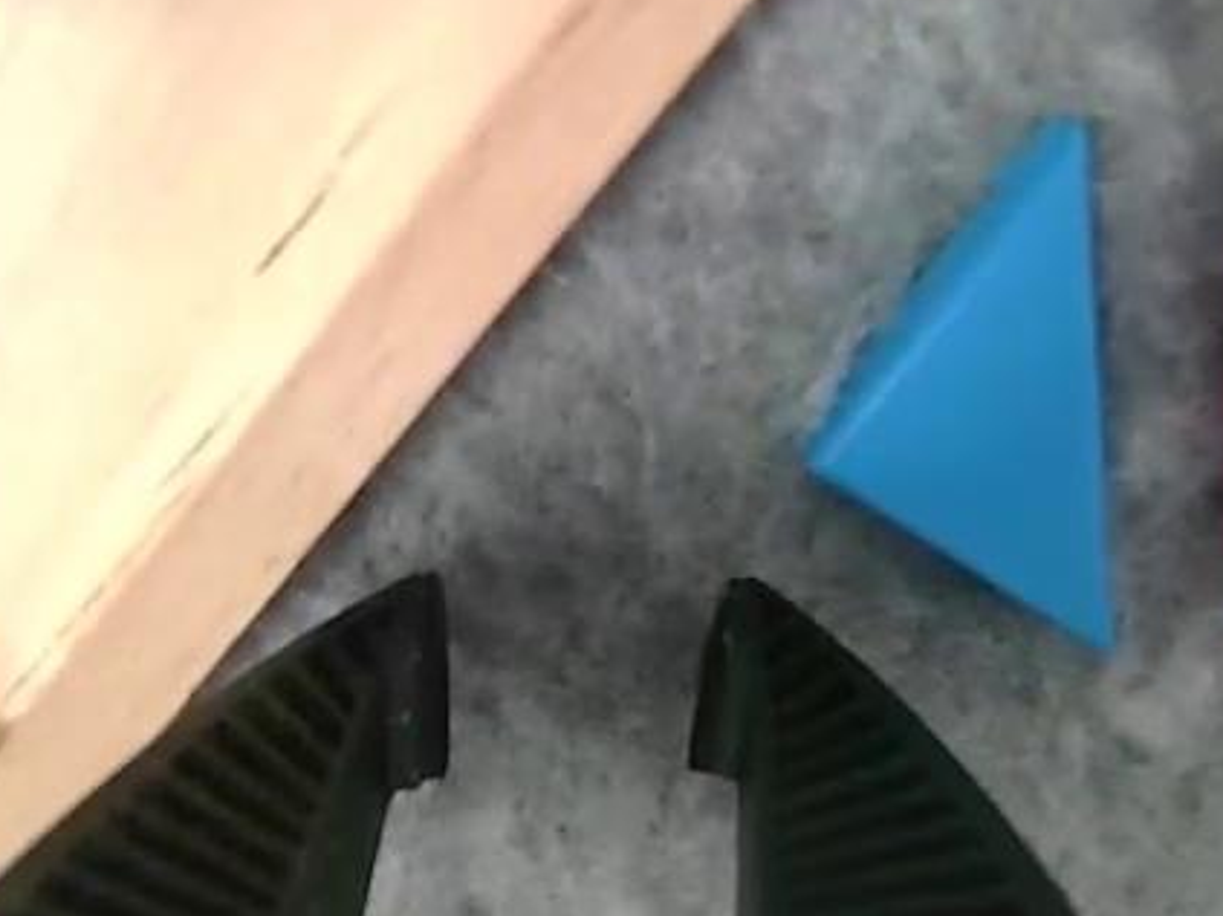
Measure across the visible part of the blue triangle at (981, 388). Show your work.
Physical size ~ 2.1 cm
Opposite edges: (839, 396), (1099, 383)
Apparent size = sqrt((1099 - 839)**2 + (396 - 383)**2) = 260 px
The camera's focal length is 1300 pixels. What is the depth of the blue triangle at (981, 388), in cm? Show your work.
Depth = focal length * physical size / apparent size = 1300 * 2.1 / 260 = 10.5 cm
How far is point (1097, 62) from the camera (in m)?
0.106
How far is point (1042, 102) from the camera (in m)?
0.107
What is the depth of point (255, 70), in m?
0.103
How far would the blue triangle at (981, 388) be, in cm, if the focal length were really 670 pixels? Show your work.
Depth = focal length * physical size / apparent size = 670 * 2.1 / 260 = 5.4 cm
